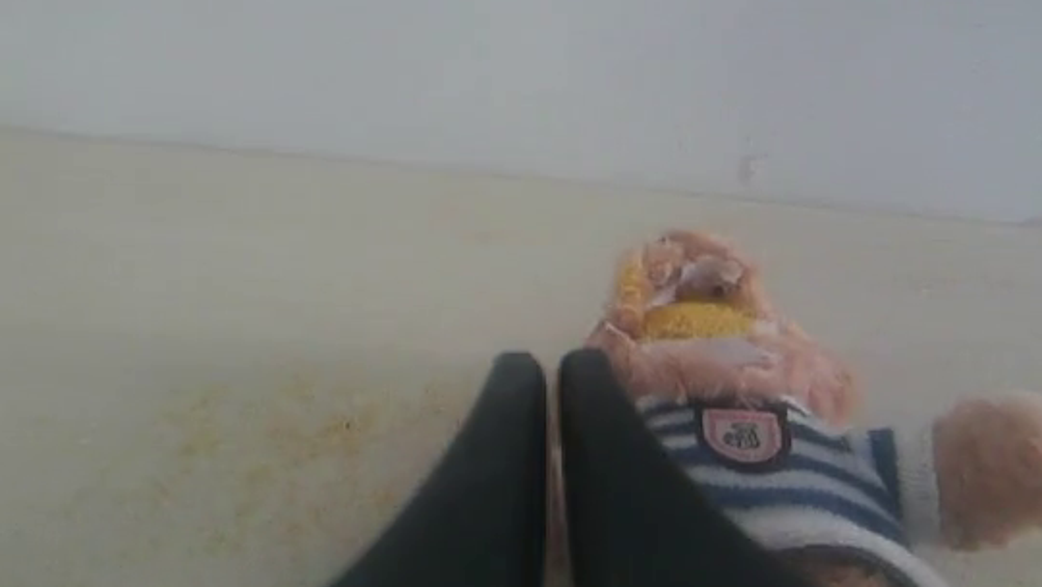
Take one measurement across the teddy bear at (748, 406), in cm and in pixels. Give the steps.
True span: about 16.4 cm
Edges: (595, 330), (1011, 538)
Apparent span = sqrt((1011 - 595)^2 + (538 - 330)^2) = 465 px
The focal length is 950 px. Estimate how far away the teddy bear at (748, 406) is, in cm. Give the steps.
Distance = focal length * true span / apparent span = 950 * 16.4 / 465 = 33.5 cm
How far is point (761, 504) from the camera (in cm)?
29.0
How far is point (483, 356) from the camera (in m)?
0.497
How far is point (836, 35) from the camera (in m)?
0.657
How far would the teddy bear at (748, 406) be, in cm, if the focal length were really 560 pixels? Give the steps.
Distance = focal length * true span / apparent span = 560 * 16.4 / 465 = 19.8 cm
